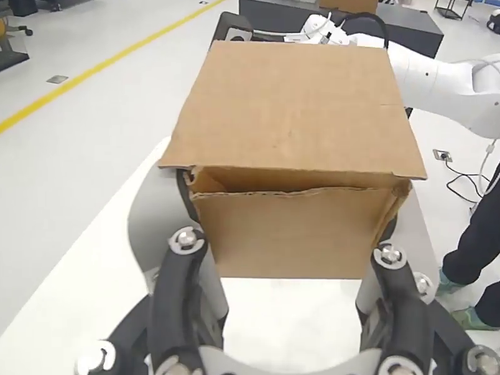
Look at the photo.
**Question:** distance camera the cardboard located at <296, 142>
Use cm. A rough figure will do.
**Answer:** Looks like 10 centimeters.

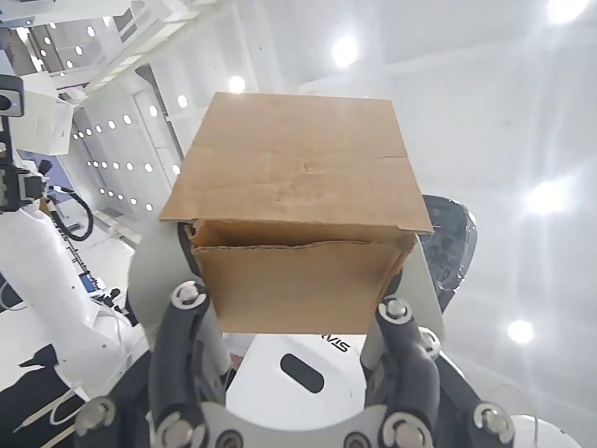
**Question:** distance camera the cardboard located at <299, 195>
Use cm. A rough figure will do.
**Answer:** Looks like 10 centimeters.

